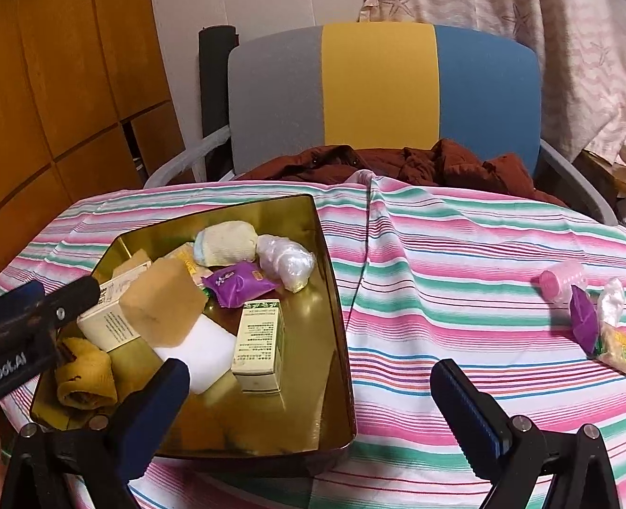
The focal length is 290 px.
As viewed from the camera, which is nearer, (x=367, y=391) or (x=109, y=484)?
(x=109, y=484)

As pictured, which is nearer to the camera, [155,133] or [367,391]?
[367,391]

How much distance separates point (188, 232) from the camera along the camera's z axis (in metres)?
0.355

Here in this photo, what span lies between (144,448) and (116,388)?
21.3 centimetres

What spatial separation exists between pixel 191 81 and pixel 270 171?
3.258ft

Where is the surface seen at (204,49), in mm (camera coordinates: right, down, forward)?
(-462, -899, 964)

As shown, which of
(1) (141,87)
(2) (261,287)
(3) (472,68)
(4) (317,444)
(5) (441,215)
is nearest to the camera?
(4) (317,444)

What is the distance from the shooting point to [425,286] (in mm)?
283

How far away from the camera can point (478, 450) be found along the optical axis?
6.2 centimetres

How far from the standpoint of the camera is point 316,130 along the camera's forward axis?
0.937m

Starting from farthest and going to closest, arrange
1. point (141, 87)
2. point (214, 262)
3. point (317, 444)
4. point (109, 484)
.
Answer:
point (141, 87)
point (214, 262)
point (317, 444)
point (109, 484)

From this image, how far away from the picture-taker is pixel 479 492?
0.121 m

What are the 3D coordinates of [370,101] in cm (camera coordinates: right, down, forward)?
(18.7, -49.8, 83.5)

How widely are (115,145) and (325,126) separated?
898 millimetres

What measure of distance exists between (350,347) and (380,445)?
0.087 meters

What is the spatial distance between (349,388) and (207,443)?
120 millimetres

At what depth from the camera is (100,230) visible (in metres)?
0.490

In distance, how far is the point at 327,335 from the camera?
0.245 metres

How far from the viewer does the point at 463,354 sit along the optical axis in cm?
21.8

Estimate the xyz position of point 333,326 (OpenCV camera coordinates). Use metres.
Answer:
(0.019, 0.063, 0.251)

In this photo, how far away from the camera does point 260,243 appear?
0.303 meters

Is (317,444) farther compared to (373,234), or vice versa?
(373,234)

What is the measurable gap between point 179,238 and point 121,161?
1.033 metres
